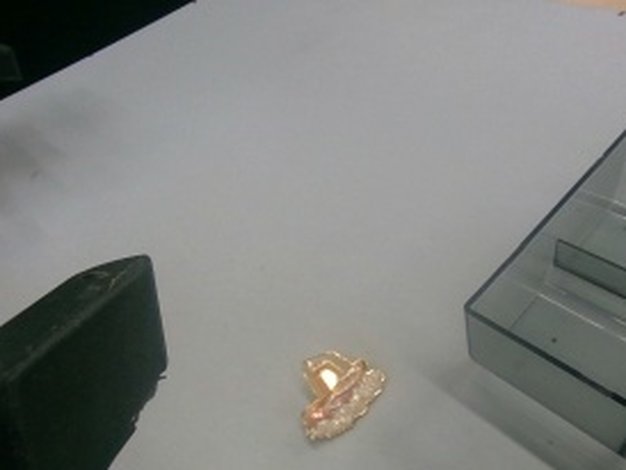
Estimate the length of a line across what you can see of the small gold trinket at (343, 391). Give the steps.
Actual span ≈ 2.9 cm
Edges: (342, 431), (345, 356)
Apparent span = √((345 − 342)² + (431 − 356)²) = 75 px
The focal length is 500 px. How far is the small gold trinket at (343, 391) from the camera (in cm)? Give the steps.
Depth = focal length × actual span ÷ apparent span = 500 × 2.9 ÷ 75 = 19.3 cm
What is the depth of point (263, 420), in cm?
20.2
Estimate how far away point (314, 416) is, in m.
0.19
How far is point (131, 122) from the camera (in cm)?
38.2
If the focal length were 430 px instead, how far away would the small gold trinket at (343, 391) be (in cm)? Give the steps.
Depth = focal length × actual span ÷ apparent span = 430 × 2.9 ÷ 75 = 16.6 cm
